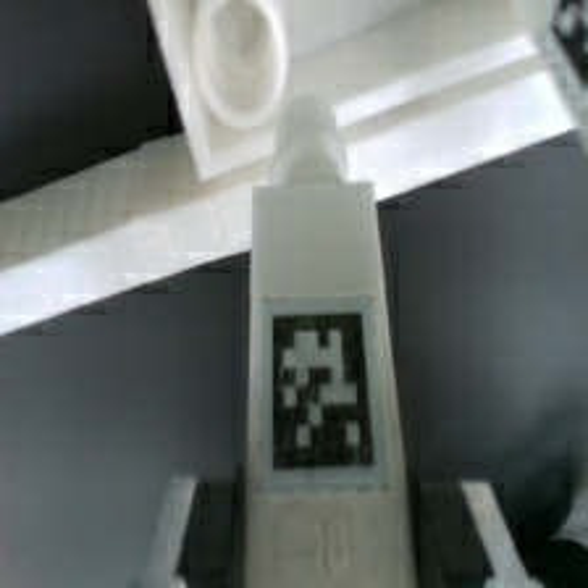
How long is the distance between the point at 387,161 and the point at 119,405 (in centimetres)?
20.1

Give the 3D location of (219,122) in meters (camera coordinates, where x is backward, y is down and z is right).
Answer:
(-0.163, -0.037, -0.031)

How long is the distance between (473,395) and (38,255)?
28.0cm

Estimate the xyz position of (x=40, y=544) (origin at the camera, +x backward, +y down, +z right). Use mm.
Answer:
(-350, 121, -217)

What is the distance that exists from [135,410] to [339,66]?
0.636ft

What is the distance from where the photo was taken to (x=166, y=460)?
30.9cm

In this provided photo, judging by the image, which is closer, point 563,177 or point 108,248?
point 108,248

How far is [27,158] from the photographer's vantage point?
0.625ft

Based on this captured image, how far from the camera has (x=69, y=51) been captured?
0.171 metres

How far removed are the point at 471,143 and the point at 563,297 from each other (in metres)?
0.143

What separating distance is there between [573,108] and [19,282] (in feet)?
0.694

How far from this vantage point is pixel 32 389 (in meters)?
0.262

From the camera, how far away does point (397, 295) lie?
25.4 cm

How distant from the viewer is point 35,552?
355mm

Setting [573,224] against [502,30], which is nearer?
[502,30]

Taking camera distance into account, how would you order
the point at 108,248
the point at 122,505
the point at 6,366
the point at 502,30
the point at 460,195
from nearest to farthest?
the point at 502,30
the point at 108,248
the point at 460,195
the point at 6,366
the point at 122,505

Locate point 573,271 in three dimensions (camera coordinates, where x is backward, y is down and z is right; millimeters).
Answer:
(-259, -6, 171)

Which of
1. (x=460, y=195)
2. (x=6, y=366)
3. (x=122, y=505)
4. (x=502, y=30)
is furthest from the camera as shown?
(x=122, y=505)

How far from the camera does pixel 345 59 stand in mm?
173

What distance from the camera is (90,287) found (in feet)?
0.614

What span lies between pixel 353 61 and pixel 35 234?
0.478 feet

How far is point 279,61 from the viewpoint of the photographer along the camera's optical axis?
0.150m

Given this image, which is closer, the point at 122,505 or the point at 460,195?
the point at 460,195
